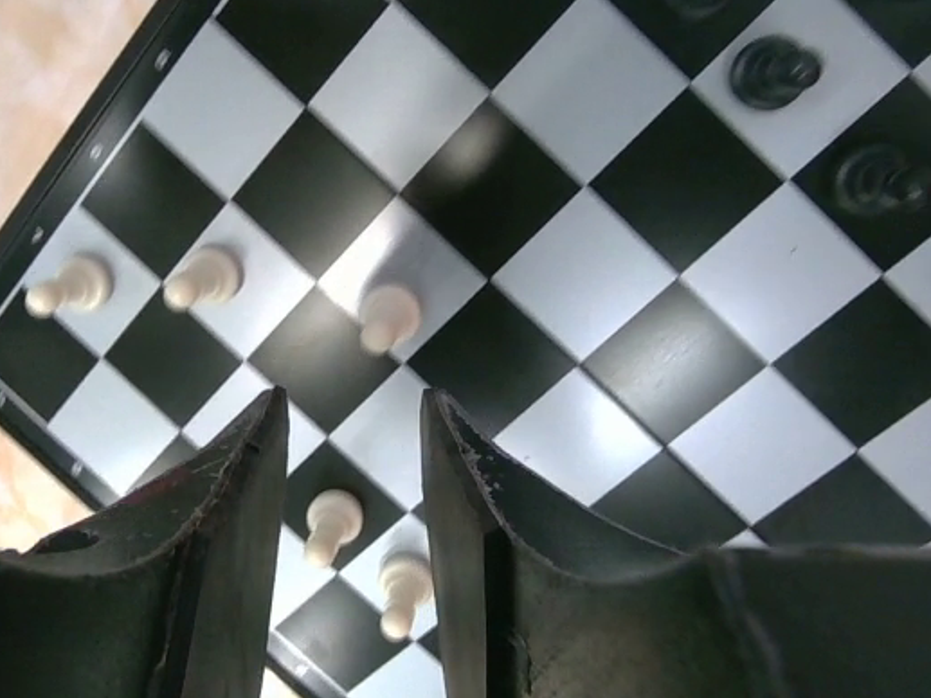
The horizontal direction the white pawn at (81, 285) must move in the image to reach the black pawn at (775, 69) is right.
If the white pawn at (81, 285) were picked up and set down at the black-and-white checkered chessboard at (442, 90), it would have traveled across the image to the right.
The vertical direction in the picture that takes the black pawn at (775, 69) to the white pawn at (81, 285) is down.
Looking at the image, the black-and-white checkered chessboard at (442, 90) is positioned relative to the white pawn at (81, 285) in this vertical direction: up.
